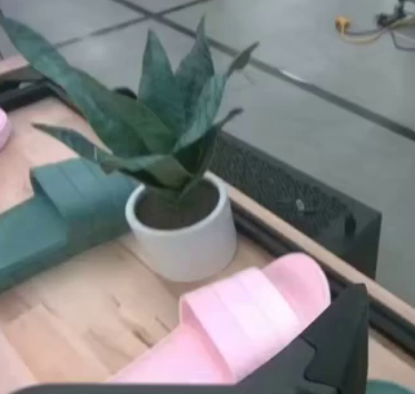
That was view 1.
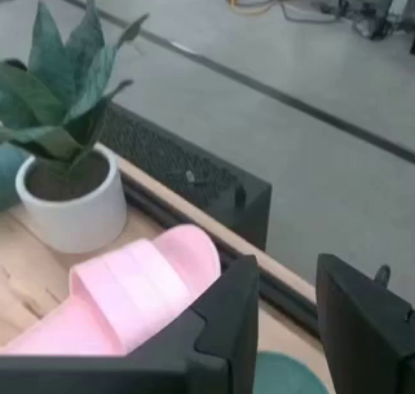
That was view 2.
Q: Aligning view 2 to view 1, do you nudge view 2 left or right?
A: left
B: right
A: B: right
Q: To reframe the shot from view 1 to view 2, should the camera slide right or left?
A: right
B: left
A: A: right
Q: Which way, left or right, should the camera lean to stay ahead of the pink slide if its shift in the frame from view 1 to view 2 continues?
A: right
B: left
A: B: left
